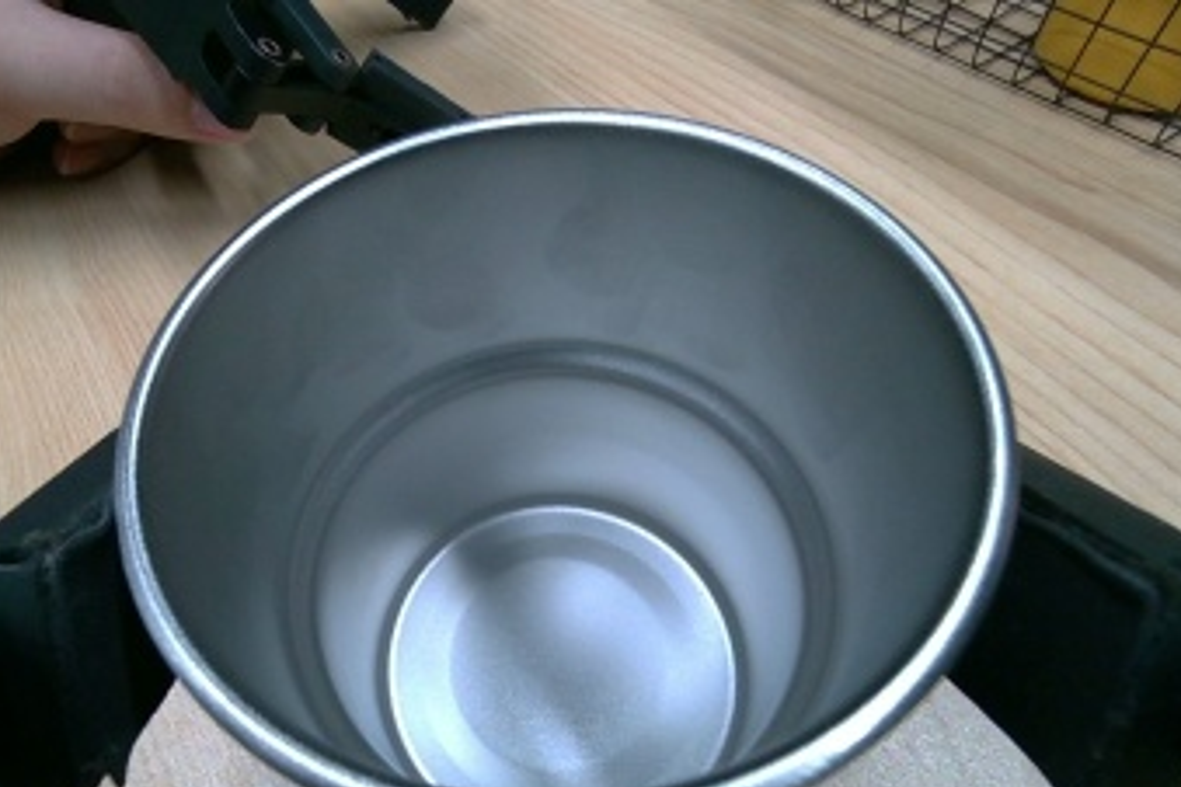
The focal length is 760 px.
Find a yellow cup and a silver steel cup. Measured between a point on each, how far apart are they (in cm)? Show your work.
Yellow cup: at (1127, 50), depth ≈ 19.6 cm
Silver steel cup: at (562, 478), depth ≈ 10.6 cm
Gap in the image plane ≈ 18.8 cm
Depth gap = 19.6 - 10.6 = 9.0 cm
Distance = √(gap in the image plane² + depth gap²) = √(18.8² + 9.0²) = 20.8 cm
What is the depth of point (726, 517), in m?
0.098
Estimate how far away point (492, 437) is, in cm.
10.2
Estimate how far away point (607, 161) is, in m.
0.081
